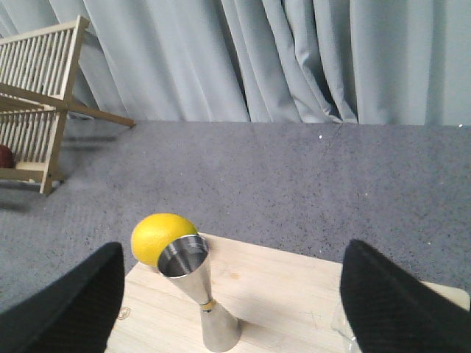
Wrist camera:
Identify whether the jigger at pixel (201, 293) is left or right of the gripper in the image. Left.
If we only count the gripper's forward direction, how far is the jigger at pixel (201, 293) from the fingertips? 6.1 in.
